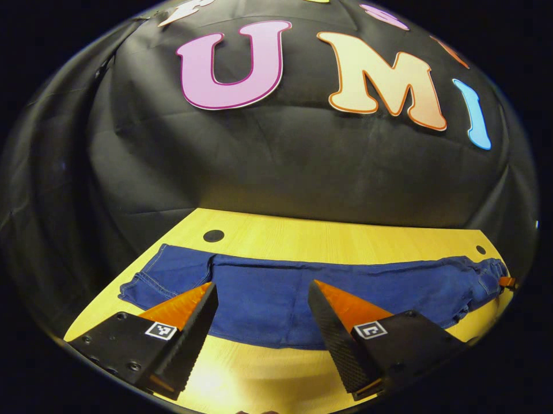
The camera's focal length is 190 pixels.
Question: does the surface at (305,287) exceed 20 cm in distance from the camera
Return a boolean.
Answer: true

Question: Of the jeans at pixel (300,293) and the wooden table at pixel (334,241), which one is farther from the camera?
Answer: the wooden table

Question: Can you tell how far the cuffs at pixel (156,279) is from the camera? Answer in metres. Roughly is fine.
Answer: 0.27 m

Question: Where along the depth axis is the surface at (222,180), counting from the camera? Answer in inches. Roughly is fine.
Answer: 19 in

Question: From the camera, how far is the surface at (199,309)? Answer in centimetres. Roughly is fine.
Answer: 9 cm

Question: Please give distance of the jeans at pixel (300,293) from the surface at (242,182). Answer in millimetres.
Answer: 346 mm

